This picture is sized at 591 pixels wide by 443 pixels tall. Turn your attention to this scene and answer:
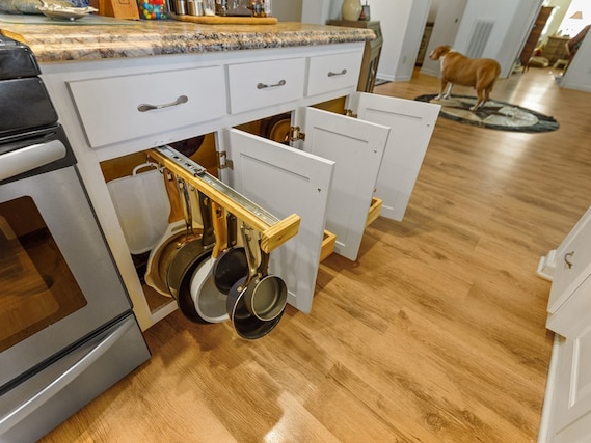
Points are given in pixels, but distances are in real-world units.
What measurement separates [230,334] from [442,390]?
0.75 m

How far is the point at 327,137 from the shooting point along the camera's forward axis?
1.16m

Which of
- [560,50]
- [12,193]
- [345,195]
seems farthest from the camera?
[560,50]

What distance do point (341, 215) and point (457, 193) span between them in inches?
49.6

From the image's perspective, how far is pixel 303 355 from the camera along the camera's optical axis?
1068mm

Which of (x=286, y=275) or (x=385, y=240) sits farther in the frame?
(x=385, y=240)

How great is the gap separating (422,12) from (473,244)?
475 centimetres

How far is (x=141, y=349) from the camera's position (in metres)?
0.94

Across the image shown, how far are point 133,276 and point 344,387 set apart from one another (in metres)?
0.76

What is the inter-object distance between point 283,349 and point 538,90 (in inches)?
256

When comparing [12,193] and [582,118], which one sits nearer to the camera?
[12,193]

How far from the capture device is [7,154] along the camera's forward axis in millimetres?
455

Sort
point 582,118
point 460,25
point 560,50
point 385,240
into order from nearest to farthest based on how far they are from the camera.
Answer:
point 385,240, point 582,118, point 460,25, point 560,50

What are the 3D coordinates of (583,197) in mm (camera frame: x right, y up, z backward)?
(2044, 170, -2192)

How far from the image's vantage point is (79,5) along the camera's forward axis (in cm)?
99

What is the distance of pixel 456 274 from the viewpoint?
147 cm

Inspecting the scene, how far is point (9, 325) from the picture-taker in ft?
1.94

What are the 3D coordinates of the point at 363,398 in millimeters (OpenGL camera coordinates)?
(215, -570, -965)

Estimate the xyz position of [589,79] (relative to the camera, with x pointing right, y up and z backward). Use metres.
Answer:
(5.02, 2.43, -5.27)

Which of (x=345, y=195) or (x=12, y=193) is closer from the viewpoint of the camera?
(x=12, y=193)

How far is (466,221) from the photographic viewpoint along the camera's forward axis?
1857mm

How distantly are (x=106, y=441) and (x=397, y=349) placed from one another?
96 cm

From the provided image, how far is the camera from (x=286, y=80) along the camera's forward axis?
3.42 ft
